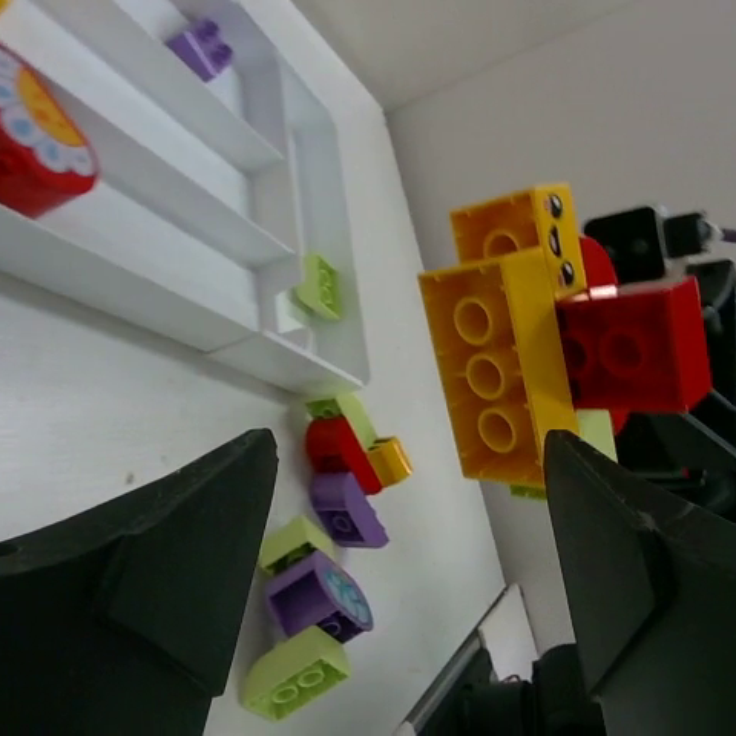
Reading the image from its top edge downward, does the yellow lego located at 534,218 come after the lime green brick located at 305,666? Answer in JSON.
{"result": "no"}
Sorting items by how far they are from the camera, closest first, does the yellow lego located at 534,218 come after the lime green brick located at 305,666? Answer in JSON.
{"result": "no"}
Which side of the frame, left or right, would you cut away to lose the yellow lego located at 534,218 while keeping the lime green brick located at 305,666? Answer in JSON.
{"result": "right"}
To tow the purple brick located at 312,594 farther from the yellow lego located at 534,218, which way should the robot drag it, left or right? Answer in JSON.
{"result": "left"}
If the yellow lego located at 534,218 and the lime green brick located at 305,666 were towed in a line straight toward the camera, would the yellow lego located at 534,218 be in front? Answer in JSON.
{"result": "yes"}
